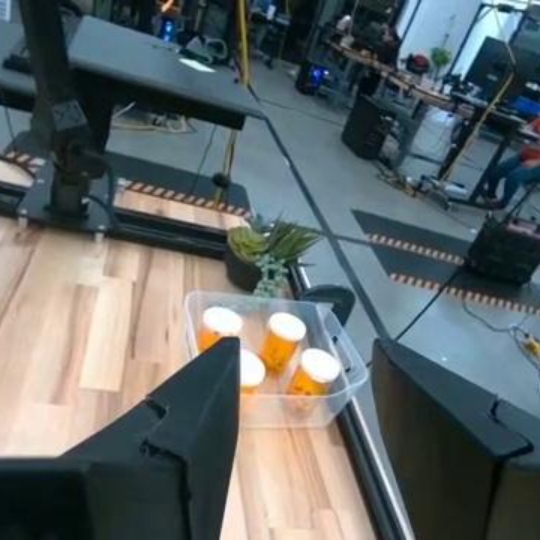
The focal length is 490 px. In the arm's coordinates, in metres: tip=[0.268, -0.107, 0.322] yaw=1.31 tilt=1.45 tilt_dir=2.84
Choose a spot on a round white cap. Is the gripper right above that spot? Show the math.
Round white cap: pixel (221, 320)
Spot straight below the gripper: below the image
Error right in the image ~ 0.021 m
Error up in the image ~ 0.373 m
Image right, in the arm's axes = (cos(yaw), sin(yaw)) = (cos(1.31), sin(1.31)) = (0.258, 0.966)
Image up, in the arm's axes = (-sin(yaw), cos(yaw)) = (-0.966, 0.258)
Move = error right * image right + error up * image up = 0.021 * (0.258, 0.966) + 0.373 * (-0.966, 0.258) = (-0.355, 0.117) m
Target = tip + move = (0.268, -0.107) + (-0.355, 0.117) = (-0.087, 0.010) m
Length of the move = sqrt((-0.355)**2 + 0.117**2) = 0.374 m
Lined up (within 0.02 m)? 0.374 >= 0.02, so no
